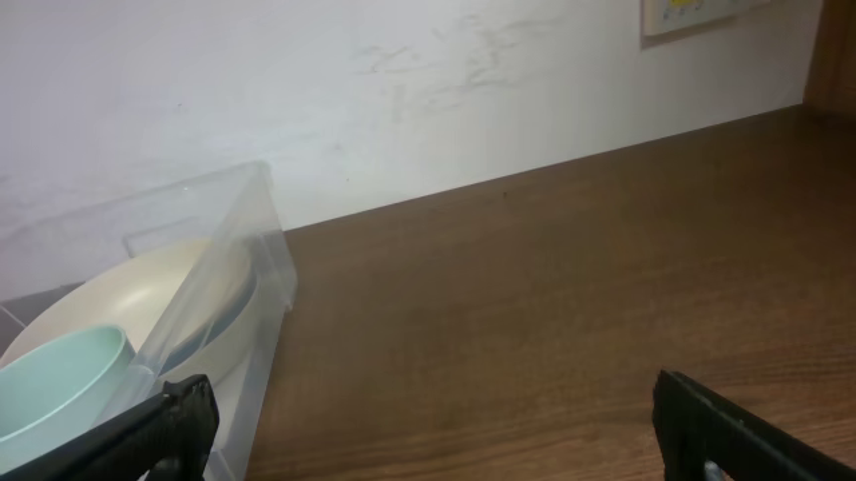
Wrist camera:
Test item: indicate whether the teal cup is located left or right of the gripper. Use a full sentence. The teal cup lies to the gripper's left.
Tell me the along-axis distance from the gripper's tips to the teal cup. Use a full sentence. The approach depth from the fingertips to the teal cup is about 10.8cm.
